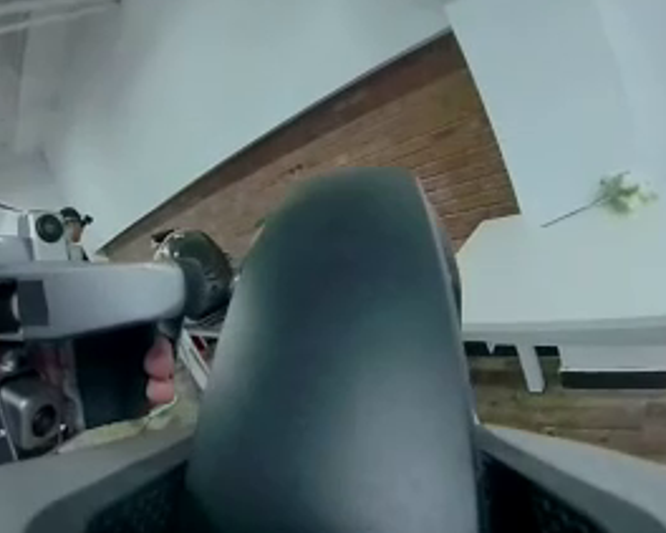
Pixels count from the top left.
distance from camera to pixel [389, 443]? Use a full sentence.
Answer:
Pixel [389, 443] appears at a camera distance of 3.0 in.
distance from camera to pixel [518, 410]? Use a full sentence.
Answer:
Pixel [518, 410] appears at a camera distance of 54.9 in.
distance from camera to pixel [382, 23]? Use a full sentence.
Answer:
Pixel [382, 23] appears at a camera distance of 46.6 in.
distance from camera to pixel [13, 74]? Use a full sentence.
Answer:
Pixel [13, 74] appears at a camera distance of 101.2 in.
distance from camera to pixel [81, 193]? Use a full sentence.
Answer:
Pixel [81, 193] appears at a camera distance of 157.4 in.
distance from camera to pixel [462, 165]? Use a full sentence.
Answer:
Pixel [462, 165] appears at a camera distance of 55.9 in.
